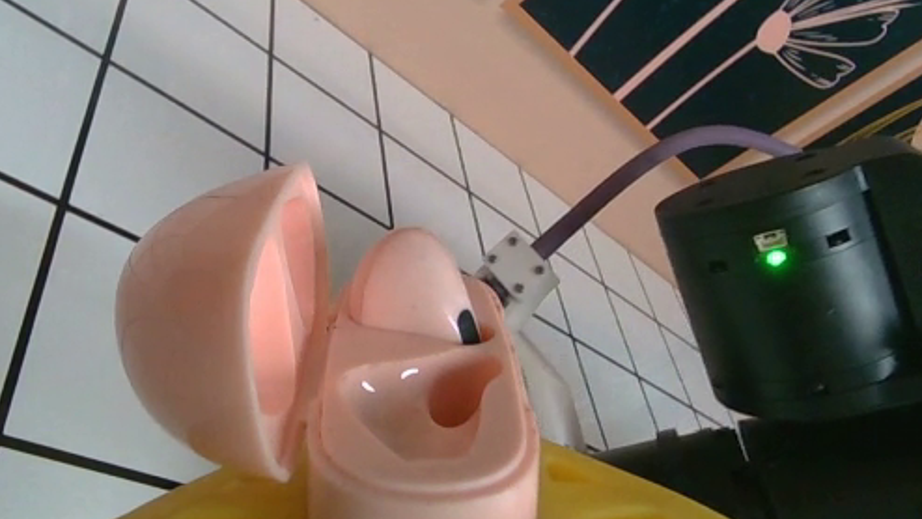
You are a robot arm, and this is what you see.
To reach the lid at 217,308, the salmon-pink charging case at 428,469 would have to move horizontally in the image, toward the left.
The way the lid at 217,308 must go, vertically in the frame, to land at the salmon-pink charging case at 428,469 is down.
